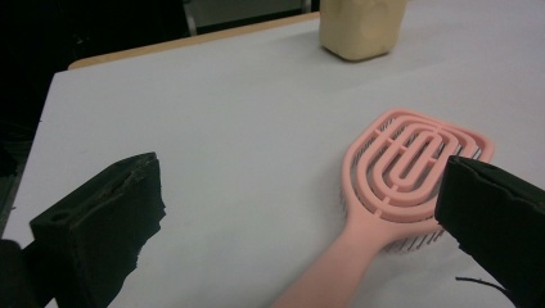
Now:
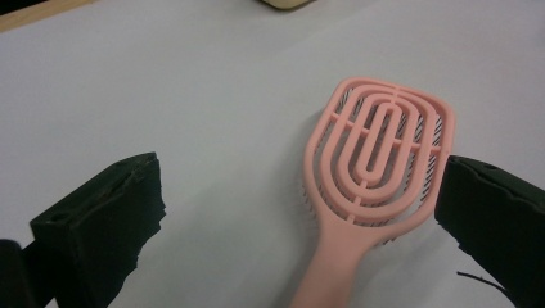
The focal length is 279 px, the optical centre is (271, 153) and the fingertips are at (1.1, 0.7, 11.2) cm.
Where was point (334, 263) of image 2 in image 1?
[353, 246]
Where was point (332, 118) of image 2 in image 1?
[374, 134]
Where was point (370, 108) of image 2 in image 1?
[411, 133]
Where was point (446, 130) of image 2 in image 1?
[482, 157]
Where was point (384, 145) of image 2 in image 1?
[419, 161]
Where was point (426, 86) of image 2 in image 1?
[474, 128]
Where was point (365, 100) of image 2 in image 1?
[407, 127]
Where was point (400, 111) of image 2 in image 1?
[440, 138]
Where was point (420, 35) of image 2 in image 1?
[477, 92]
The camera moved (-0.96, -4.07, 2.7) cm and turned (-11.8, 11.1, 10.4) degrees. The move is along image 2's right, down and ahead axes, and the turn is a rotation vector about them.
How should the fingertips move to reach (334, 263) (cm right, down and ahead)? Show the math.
Match in image 1: (353, 246)
Lens distortion: small
Corrected for the turn = (353, 246) rotated by (11.8, -11.1, -10.4) degrees = (304, 173)
Shift in y = 173 - 263 = -90 px
Pixels from centre = 173 - 153 = 20 px
Depth = (focal length · move down - pixels from centre · move ahead) / shift = (279 · (-4.07) - 20 · 2.7) / (-90) = (-1135.53 - 54) / (-90) = -1189.53 / (-90) = 13.2 cm
Right of the camera = (x - centre x) · depth / focal length = (334 - 271) · 13.2 / 279 = 3.0 cm
Down from the camera = (y - centre y) · depth / focal length = (263 - 153) · 13.2 / 279 = 5.2 cm
Offset = (right, down, depth) - fingertips = (3.0, 5.2, 13.2) - (1.1, 0.7, 11.2) = (1.9, 4.5, 2.0) cm
Is that point where the fingertips would close? no
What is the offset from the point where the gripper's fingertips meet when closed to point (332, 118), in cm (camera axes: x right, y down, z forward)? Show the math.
Match in image 1: (374, 134)
Lens distortion: small
Corrected for the turn = (374, 134) rotated by (11.8, -11.1, -10.4) degrees = (309, 64)
Shift in y = 64 - 118 = -54 px
Pixels from centre = 64 - 153 = -89 px
Depth = (focal length · move down - pixels from centre · move ahead) / shift = (279 · (-4.07) - (-89) · 2.7) / (-54) = (-1135.53 - (-240.3)) / (-54) = -895.23 / (-54) = 16.6 cm
Right of the camera = (x - centre x) · depth / focal length = (332 - 271) · 16.6 / 279 = 3.6 cm
Down from the camera = (y - centre y) · depth / focal length = (118 - 153) · 16.6 / 279 = -2.1 cm
Offset = (right, down, depth) - fingertips = (3.6, -2.1, 16.6) - (1.1, 0.7, 11.2) = (2.5, -2.8, 5.4) cm
Is that point where the fingertips would close? no
